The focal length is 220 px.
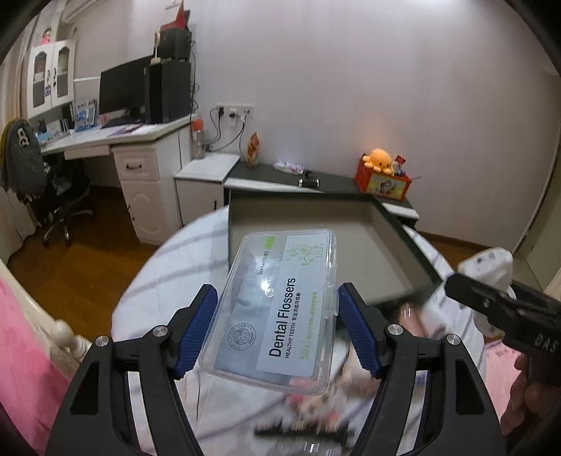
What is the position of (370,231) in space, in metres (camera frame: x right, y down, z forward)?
(0.180, 0.001, 0.383)

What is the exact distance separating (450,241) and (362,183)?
1.267 m

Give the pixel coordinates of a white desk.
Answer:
(140, 137)

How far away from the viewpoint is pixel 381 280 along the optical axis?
288mm

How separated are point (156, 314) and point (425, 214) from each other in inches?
73.85

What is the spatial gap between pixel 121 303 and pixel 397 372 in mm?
288

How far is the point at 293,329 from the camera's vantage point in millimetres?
84

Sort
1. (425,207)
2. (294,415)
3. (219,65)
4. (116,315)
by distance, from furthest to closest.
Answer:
1. (425,207)
2. (219,65)
3. (116,315)
4. (294,415)

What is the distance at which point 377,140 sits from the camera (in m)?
1.199

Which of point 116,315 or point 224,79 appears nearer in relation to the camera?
point 116,315

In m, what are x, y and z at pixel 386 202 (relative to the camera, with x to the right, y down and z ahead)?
(0.656, -0.165, 1.148)

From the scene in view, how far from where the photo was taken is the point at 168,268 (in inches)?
10.40

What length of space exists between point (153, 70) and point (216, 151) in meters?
0.715

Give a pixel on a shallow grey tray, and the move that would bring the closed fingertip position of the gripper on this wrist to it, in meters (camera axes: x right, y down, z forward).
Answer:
[371,251], offset (0.161, 0.000, 0.206)

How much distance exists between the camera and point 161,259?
0.905ft

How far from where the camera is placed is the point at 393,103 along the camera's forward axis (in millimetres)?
1030

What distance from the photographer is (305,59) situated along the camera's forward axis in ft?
3.104

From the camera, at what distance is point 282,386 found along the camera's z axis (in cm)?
7.0

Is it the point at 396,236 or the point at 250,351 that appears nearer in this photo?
the point at 250,351

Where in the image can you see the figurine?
[487,277]
